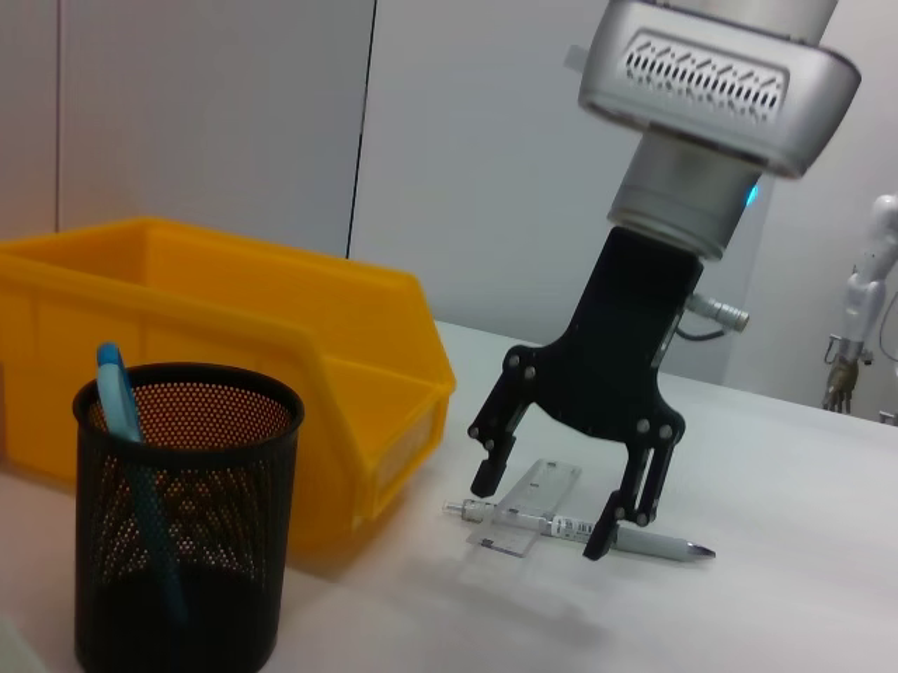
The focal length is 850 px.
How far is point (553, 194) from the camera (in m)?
0.832
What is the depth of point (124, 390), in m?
0.304
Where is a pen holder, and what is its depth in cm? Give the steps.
Position in the image: (184, 534)
Edge pixels: (76, 507), (289, 507)
Size in pixels = 289 − 76 = 213 px
Physical size ≈ 7.6 cm
Depth = focal length × physical size ÷ size in pixels = 850 × 7.6 ÷ 213 = 30.3 cm
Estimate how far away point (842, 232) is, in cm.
225.2
